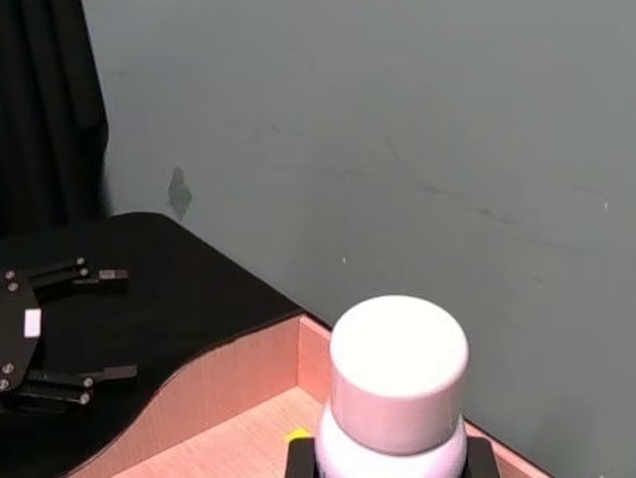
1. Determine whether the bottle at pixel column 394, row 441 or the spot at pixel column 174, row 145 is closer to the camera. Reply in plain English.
Of the bottle at pixel column 394, row 441 and the spot at pixel column 174, row 145, nearest the camera position is the bottle at pixel column 394, row 441.
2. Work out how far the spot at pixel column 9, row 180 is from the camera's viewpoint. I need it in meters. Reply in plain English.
From the lens, the spot at pixel column 9, row 180 is about 0.933 m away.
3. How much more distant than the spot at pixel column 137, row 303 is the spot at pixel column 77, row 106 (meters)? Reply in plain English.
Measured from the camera, the spot at pixel column 77, row 106 sits behind the spot at pixel column 137, row 303 by 0.278 m.
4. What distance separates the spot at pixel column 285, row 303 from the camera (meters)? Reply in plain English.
From where the picture was taken, the spot at pixel column 285, row 303 is about 0.653 m away.
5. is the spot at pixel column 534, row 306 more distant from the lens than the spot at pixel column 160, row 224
Nope.
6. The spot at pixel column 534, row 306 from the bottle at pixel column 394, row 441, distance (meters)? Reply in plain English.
The distance of the spot at pixel column 534, row 306 from the bottle at pixel column 394, row 441 is about 0.316 m.
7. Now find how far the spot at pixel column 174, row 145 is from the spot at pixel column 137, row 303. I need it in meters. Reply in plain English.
The segment joining the spot at pixel column 137, row 303 and the spot at pixel column 174, row 145 has a length of 0.246 m.
